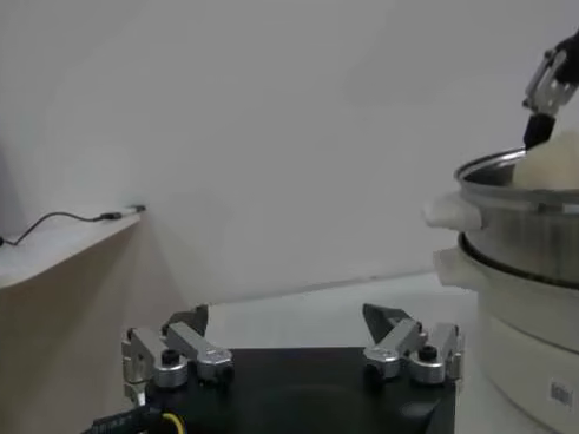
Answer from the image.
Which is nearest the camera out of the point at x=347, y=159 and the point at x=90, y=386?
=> the point at x=347, y=159
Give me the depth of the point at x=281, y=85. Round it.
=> 69 centimetres
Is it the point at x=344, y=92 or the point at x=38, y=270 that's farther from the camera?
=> the point at x=344, y=92
